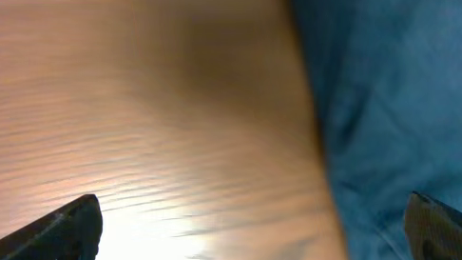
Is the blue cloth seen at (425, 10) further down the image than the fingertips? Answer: no
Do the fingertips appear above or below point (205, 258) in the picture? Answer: above
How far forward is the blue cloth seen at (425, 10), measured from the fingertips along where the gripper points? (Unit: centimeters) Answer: 16.6 centimeters
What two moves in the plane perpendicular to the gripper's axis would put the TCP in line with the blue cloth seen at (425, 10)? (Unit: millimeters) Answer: right: 129 millimeters / up: 41 millimeters
